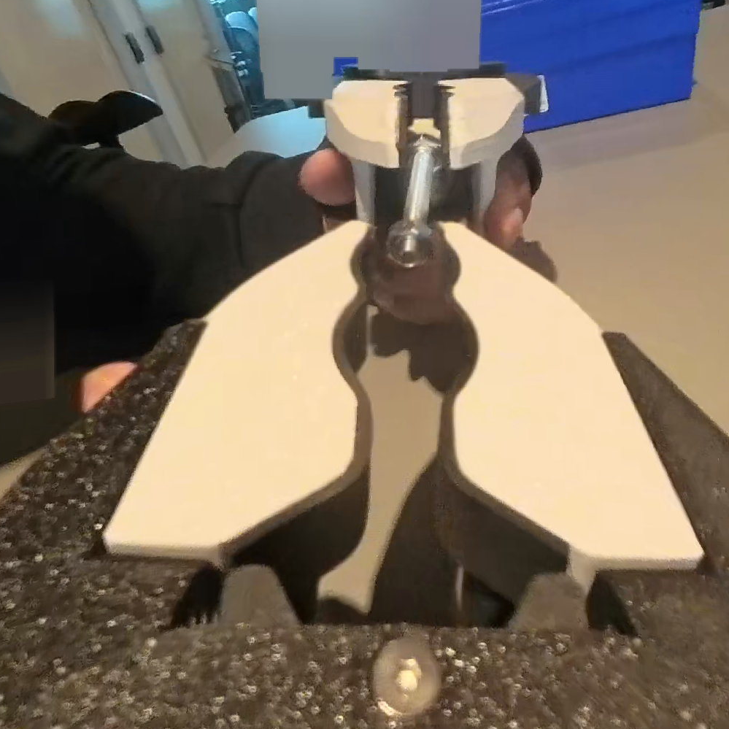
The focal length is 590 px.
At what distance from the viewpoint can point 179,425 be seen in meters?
0.079

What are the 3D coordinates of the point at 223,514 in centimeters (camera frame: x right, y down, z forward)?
(-1.5, 1.5, 7.0)

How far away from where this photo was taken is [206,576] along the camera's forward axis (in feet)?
0.220

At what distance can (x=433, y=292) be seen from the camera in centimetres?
25.5

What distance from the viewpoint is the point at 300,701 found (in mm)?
53

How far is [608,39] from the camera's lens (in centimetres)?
39.0

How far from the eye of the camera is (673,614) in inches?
2.35

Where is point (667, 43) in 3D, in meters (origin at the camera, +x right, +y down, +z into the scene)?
(0.226, -0.240, 0.388)

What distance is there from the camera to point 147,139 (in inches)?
121.43

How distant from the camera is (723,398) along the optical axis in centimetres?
21.3

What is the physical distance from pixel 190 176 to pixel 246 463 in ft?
1.075

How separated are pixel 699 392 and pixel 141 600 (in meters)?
0.214

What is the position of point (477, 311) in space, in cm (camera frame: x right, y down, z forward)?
(1.9, -1.0, 9.5)

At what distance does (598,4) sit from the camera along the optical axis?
1.218ft
